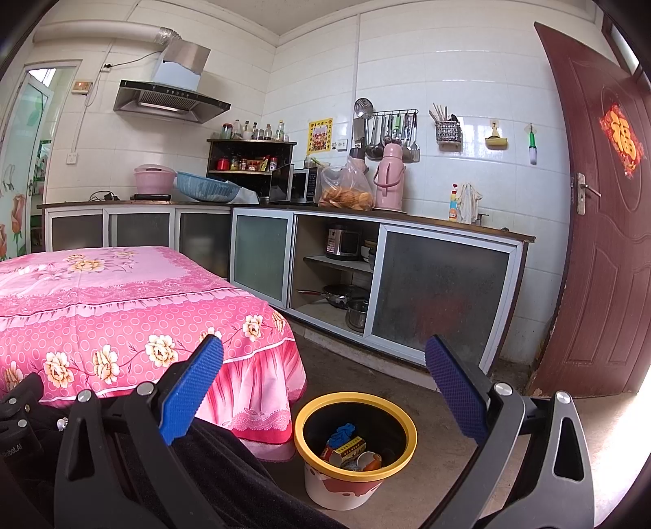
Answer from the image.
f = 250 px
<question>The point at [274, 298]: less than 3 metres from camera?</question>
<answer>yes</answer>
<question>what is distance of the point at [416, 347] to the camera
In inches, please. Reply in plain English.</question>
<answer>In this image, the depth of the point at [416, 347] is roughly 40.1 inches.</answer>
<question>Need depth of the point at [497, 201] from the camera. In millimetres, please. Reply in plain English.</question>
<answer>From where the picture was taken, the point at [497, 201] is about 1170 millimetres away.</answer>
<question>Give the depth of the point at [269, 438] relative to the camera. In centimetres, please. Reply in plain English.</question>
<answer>The camera sees the point at [269, 438] at a depth of 39.2 centimetres.</answer>
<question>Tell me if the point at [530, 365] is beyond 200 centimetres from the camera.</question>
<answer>no</answer>
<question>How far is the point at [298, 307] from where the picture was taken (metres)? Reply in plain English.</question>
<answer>The camera is separated from the point at [298, 307] by 1.504 metres.</answer>
